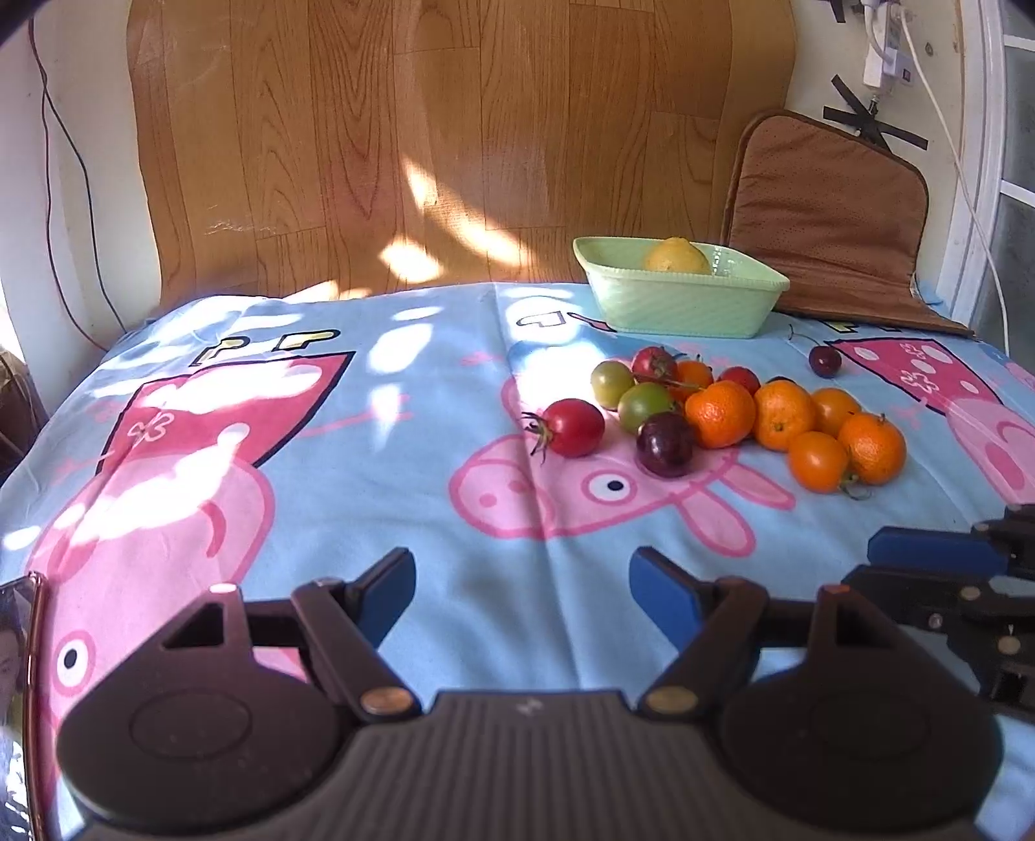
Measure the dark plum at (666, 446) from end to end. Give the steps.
Real span ≈ 3.1 cm
Edge pixels: (666, 411), (666, 478)
Span in the image = 478 - 411 = 67 px
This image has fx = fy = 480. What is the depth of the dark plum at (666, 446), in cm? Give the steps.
Depth = focal length · real span / span in the image = 480 · 3.1 / 67 = 22.2 cm
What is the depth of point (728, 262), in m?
0.435
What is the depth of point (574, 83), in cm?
38.1
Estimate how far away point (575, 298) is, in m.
0.425
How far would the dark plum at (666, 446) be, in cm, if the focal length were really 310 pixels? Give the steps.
Depth = focal length · real span / span in the image = 310 · 3.1 / 67 = 14.3 cm
